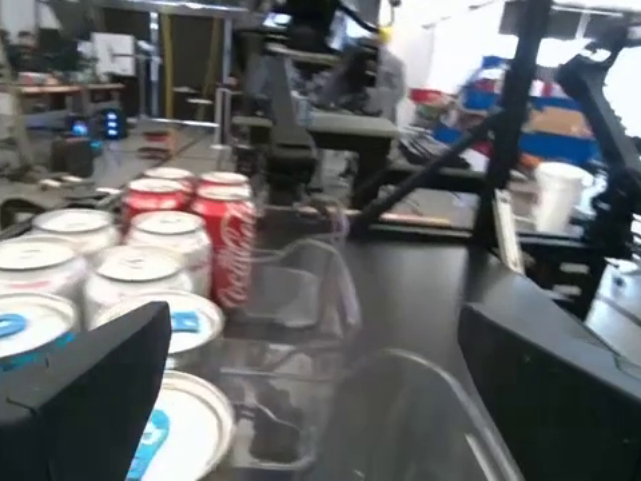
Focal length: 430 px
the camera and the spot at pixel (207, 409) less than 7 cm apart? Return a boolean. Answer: False
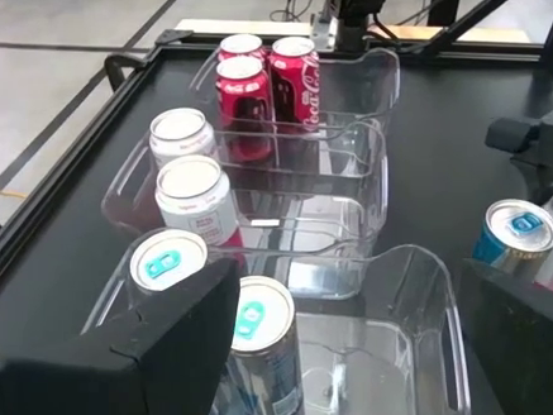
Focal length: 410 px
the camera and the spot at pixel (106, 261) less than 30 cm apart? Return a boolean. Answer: False
